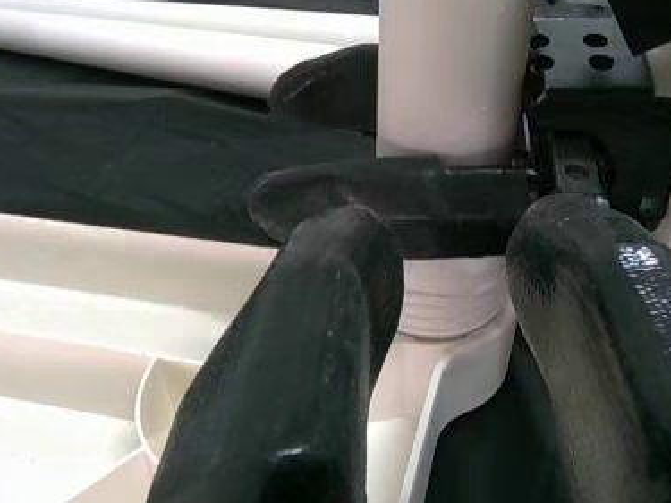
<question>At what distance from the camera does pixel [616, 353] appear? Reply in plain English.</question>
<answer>0.064m, roughly.</answer>
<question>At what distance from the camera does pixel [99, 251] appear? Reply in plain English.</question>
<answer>0.281m, roughly.</answer>
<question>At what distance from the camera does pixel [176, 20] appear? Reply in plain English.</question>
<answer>0.475m, roughly.</answer>
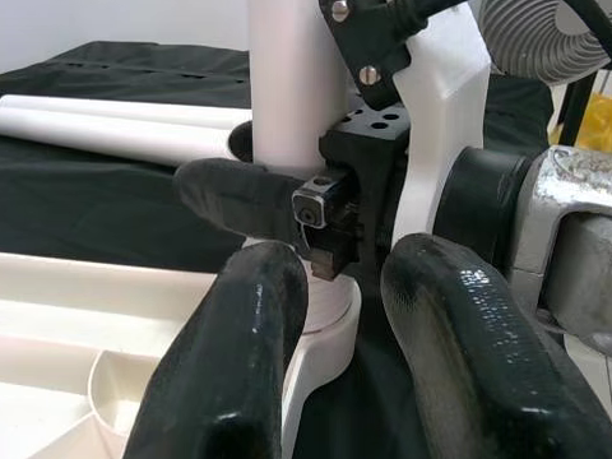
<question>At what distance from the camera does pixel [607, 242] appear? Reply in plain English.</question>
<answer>0.126m, roughly.</answer>
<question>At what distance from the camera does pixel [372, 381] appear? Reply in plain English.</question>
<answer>0.244m, roughly.</answer>
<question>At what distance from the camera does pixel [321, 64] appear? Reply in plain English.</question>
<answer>0.174m, roughly.</answer>
